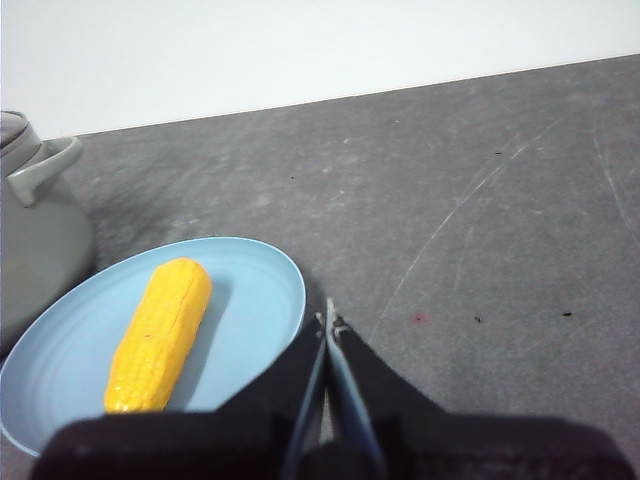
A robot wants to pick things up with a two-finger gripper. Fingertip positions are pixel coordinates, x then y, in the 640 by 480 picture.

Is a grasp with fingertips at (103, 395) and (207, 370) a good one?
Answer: Yes

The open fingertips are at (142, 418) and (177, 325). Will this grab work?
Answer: No

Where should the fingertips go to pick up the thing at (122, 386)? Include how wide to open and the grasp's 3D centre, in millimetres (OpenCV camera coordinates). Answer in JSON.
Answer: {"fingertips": [[101, 397], [216, 339]], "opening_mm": 72, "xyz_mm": [-103, 80, 281]}

